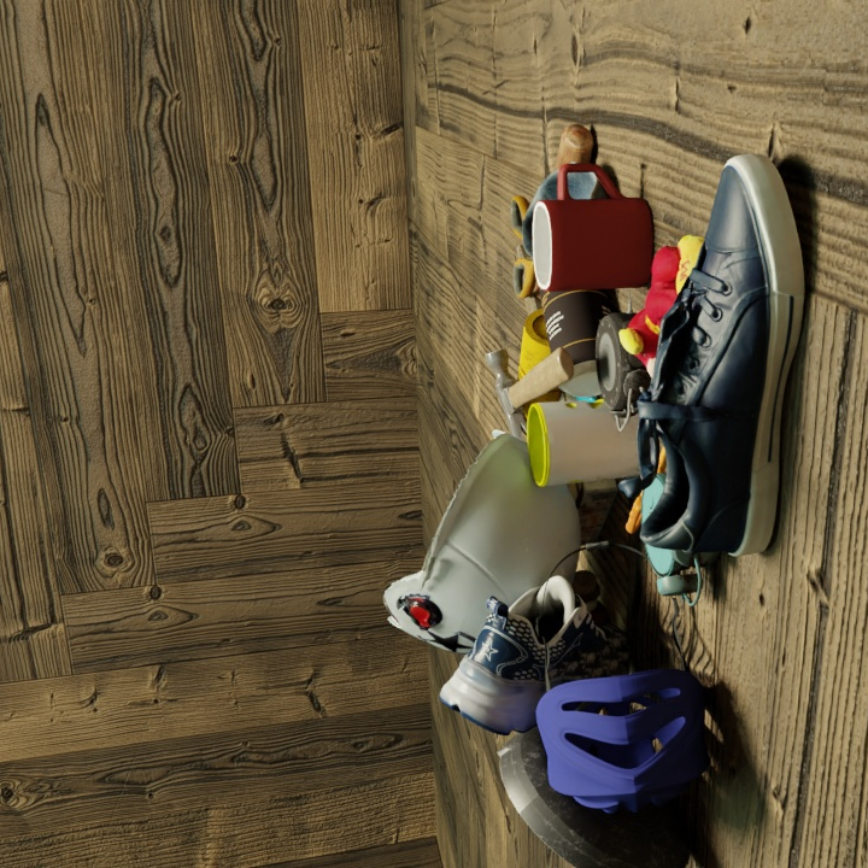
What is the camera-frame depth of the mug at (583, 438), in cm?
109.8
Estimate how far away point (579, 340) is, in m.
1.119
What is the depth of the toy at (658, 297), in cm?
89.0
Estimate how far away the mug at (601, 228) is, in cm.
103.6
